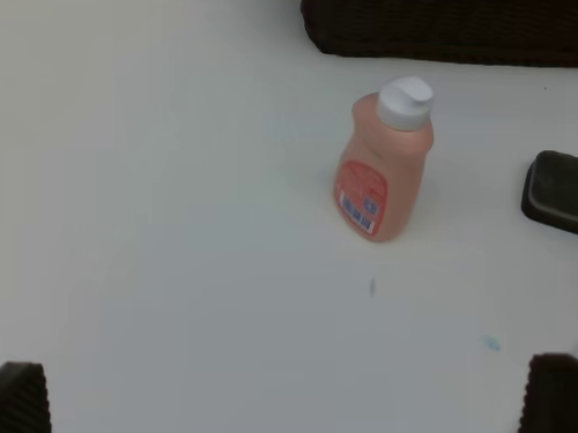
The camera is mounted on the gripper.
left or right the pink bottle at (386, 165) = right
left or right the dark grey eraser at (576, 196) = right
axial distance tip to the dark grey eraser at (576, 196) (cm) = 30.1
